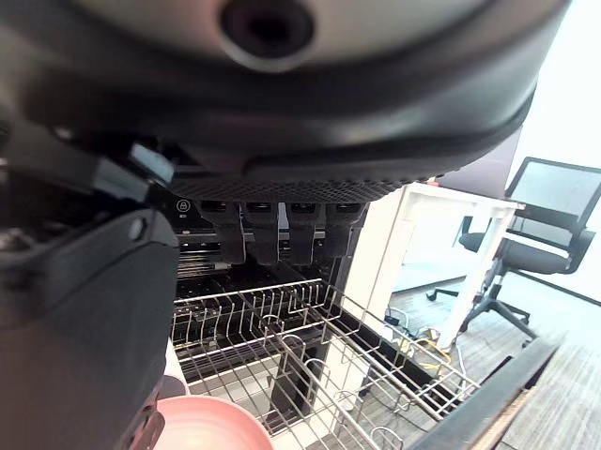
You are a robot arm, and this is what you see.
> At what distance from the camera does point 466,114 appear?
55 millimeters
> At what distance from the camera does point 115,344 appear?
61 millimeters
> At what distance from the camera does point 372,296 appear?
812 millimeters
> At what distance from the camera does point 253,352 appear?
574 millimeters
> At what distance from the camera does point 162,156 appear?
61 millimeters
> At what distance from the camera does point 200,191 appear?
80 millimeters
